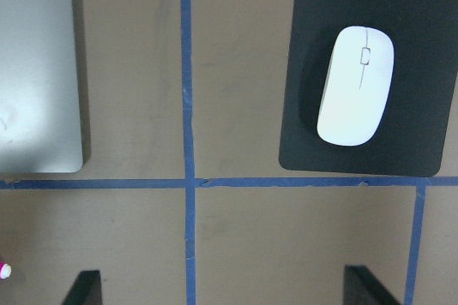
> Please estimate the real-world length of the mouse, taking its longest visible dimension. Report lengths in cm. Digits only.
11.1
